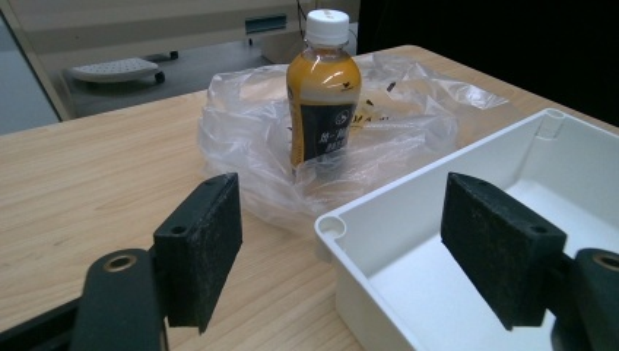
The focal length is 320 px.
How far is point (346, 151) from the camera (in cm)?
23.1
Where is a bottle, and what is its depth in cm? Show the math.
Position in the image: (321, 95)
Edges: (286, 89), (361, 85)
Apparent size = √((361 - 286)² + (89 - 85)²) = 75 px
True size ≈ 5.6 cm
Distance = focal length × true size / apparent size = 320 × 5.6 / 75 = 23.9 cm
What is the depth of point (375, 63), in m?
0.37
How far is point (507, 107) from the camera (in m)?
0.33
